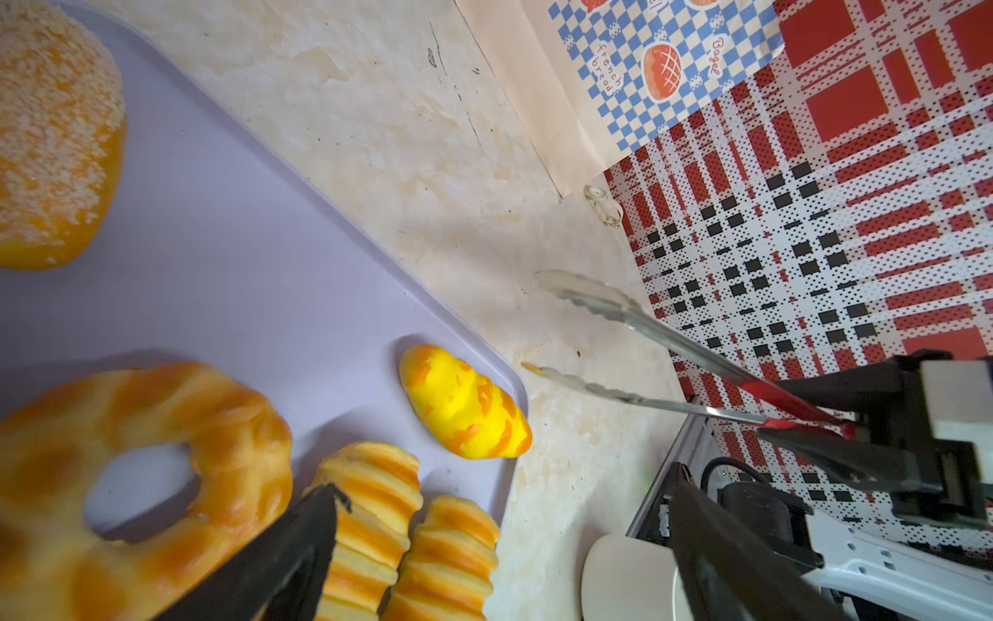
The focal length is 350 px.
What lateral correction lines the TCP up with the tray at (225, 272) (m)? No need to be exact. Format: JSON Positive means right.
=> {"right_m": -0.16}
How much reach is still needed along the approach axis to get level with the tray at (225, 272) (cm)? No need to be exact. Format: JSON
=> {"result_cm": 13}
